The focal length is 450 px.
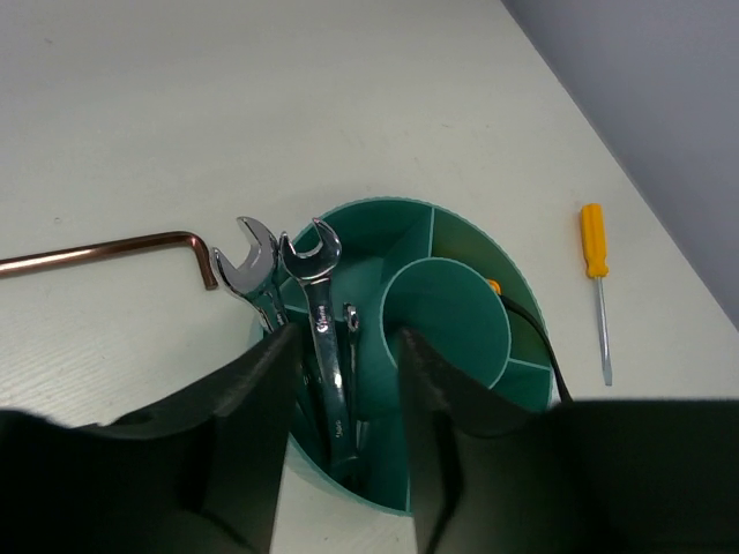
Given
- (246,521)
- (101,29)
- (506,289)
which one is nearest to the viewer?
(246,521)

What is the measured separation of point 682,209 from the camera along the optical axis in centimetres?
48.4

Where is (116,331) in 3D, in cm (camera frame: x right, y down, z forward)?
(-13.7, 2.6, 24.7)

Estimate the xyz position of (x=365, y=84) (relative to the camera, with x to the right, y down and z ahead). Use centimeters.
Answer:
(0.0, -16.6, 37.5)

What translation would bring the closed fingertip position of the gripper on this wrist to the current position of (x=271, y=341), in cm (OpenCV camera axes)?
(-2.1, -0.1, -2.3)

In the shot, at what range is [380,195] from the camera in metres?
0.342

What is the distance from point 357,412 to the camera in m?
0.206

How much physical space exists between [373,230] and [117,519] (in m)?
0.208

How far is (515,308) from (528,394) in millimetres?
44

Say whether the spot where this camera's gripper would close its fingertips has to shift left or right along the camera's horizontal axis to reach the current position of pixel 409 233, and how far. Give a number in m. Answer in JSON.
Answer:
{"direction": "right", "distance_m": 0.029}

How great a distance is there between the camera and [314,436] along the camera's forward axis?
0.671 feet

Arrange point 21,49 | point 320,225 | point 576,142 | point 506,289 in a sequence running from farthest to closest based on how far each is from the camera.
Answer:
point 576,142
point 21,49
point 506,289
point 320,225

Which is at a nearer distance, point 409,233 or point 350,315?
point 350,315

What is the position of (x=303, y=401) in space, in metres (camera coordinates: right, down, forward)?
(-0.027, 0.052, 0.200)

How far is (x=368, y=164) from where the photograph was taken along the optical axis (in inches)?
13.69

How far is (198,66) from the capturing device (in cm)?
32.4

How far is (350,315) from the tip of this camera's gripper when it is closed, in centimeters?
3.6

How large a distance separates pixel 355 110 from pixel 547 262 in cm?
20.3

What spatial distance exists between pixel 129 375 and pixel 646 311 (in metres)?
0.412

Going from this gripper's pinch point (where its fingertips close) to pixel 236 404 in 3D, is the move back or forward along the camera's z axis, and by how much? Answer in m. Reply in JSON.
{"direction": "back", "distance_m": 0.068}

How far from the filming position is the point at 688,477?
3.1cm

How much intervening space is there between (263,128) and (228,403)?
28.2 cm

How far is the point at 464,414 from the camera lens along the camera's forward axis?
0.076 metres

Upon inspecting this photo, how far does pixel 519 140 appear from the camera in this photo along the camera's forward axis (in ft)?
1.373

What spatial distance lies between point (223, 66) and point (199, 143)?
7.2 centimetres

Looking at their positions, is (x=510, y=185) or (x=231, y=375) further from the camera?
(x=510, y=185)

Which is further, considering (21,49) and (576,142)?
(576,142)
